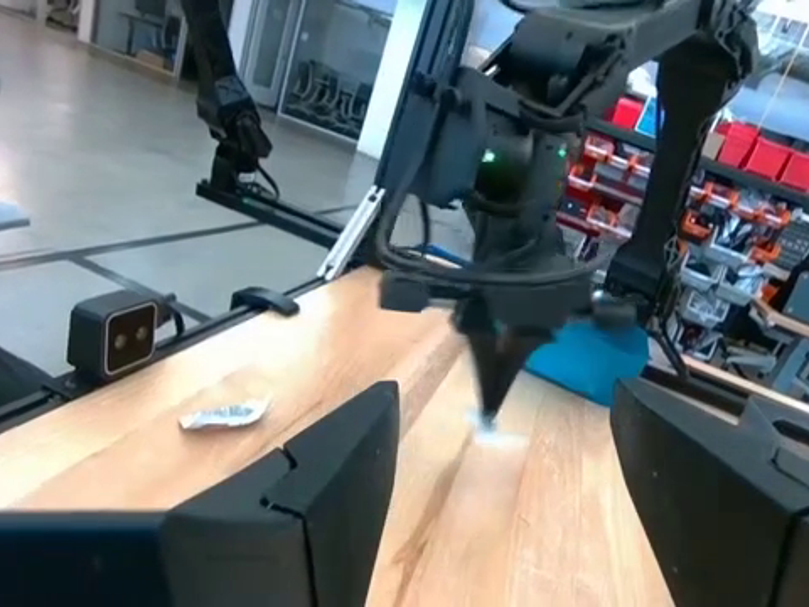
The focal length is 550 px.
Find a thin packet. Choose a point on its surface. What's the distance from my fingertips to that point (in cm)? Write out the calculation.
Where the fingertips would meet: pixel (505, 397), depth ≈ 10.9 cm
Thin packet: pixel (236, 415), depth ≈ 36.9 cm
Forward = object depth − fingertip depth = 36.9 − 10.9 = 26.0 cm
Right of the fingertips ≈ -15.7 cm
Down from the fingertips ≈ 5.7 cm
Distance = √(forward² + right² + down²) = √(26.0² + (-15.7)² + 5.7²) = 30.9 cm
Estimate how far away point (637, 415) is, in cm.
9.3
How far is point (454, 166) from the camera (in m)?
0.30
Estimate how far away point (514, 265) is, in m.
0.35
